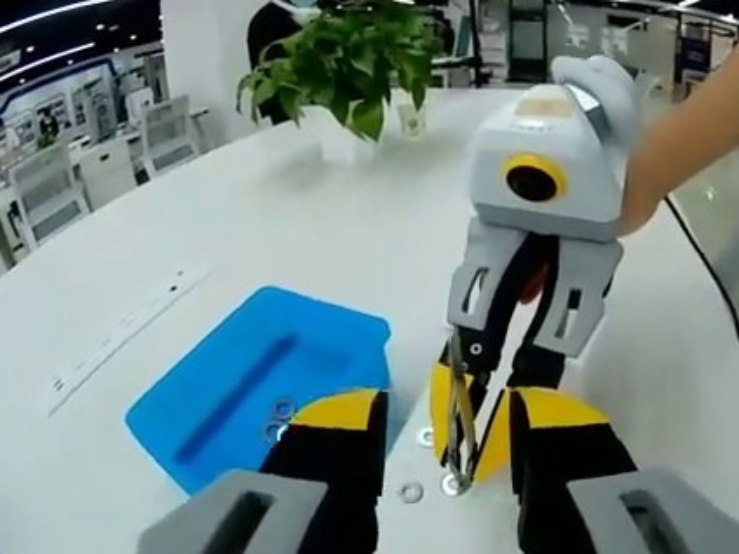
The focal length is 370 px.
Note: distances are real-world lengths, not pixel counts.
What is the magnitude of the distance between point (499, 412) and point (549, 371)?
29 mm

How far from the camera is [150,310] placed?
1.240ft

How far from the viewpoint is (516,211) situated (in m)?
0.162

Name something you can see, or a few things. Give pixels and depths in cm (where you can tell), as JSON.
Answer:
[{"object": "tweezers", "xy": [457, 418], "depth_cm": 14.8}, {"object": "washer", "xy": [454, 483]}, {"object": "potted plant", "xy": [342, 68], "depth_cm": 55.0}]

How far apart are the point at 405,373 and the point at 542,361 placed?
139mm

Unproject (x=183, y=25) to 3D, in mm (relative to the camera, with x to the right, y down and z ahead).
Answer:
(-1848, -2133, 2462)

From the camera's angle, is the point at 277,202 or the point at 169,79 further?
the point at 169,79

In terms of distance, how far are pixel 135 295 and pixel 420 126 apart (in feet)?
2.253

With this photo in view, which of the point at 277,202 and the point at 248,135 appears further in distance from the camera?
the point at 248,135

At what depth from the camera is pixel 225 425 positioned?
0.807 ft

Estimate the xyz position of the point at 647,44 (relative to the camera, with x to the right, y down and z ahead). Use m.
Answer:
(3.865, -3.296, 3.331)

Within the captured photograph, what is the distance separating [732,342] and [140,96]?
3.927 meters

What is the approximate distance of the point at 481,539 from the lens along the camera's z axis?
0.519ft

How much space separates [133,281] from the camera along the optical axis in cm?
44.0

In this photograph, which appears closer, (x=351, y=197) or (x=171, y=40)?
(x=351, y=197)

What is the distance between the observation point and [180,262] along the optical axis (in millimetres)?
467

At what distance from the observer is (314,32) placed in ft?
1.902

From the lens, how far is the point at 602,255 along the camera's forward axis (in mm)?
151
